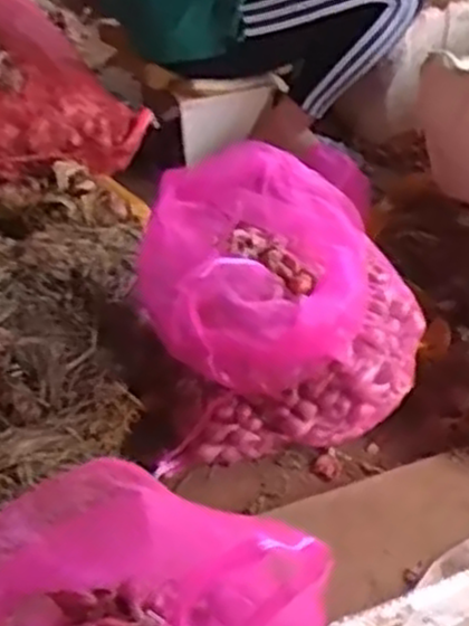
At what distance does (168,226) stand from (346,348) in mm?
288

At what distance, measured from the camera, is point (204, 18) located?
1.507 meters

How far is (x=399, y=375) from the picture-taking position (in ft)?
3.624

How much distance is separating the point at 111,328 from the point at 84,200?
0.818 ft

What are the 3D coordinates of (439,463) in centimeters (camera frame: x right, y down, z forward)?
(27.8, 20.4, 111.0)

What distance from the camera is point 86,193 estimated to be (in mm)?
1377

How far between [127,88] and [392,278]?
41.36 inches

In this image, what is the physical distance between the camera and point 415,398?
45.84 inches

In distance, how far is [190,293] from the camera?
101.5 cm

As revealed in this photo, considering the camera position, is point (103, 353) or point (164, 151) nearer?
point (103, 353)

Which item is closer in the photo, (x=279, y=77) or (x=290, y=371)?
(x=290, y=371)

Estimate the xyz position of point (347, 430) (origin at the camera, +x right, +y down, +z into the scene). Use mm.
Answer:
(154, 160, 1125)

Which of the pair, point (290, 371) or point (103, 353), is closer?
point (290, 371)

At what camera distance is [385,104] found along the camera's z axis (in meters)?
1.737

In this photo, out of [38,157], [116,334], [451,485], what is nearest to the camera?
[451,485]

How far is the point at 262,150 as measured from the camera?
114.3 centimetres

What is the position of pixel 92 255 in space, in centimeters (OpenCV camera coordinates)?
(-20.4, -8.1, 128.1)

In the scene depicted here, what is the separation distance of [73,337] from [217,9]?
67.3 cm

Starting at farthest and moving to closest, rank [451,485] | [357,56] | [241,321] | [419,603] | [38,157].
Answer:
[357,56] → [38,157] → [451,485] → [241,321] → [419,603]

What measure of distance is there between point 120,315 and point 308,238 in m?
0.296

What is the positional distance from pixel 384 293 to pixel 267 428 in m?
0.239

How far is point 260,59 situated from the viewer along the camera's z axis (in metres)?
1.589

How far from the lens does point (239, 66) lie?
5.193 ft
